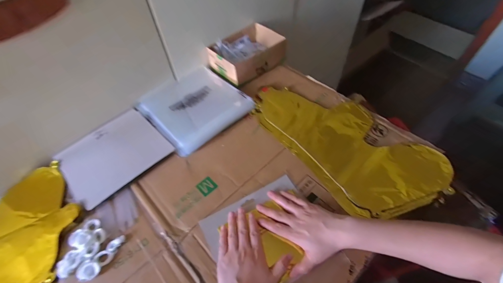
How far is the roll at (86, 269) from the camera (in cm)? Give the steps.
Edges: (76, 270), (100, 270)
Physical size: about 3.9 cm
Size in the image = 100 - 76 = 24 px
Focal length: about 250 px
Distance from the camera = focal length * physical size / size in the image = 250 * 3.9 / 24 = 40.6 cm
